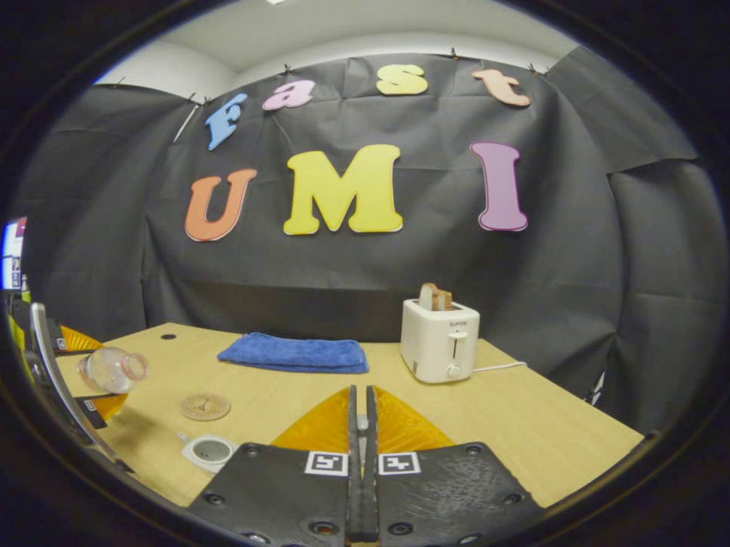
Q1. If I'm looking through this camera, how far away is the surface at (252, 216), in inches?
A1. It's 27.1 inches away.

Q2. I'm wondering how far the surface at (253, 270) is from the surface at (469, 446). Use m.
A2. approx 0.717 meters

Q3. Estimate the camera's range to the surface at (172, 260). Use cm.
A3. Depth: 70.5 centimeters.

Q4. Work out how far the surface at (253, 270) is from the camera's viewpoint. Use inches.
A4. It's about 26.4 inches away.

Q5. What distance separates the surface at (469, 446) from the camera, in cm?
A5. That's 6.1 centimeters.

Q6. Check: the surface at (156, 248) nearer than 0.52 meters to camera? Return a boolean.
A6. False

